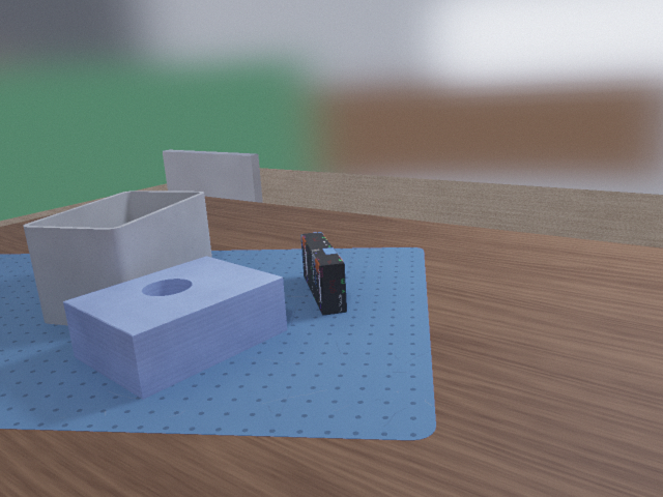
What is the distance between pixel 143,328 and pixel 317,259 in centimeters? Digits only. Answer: 13.7
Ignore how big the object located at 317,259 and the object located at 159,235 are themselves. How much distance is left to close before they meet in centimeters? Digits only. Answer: 8.0
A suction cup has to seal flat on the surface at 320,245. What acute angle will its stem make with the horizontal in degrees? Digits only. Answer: 90
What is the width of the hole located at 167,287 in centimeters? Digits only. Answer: 3.1
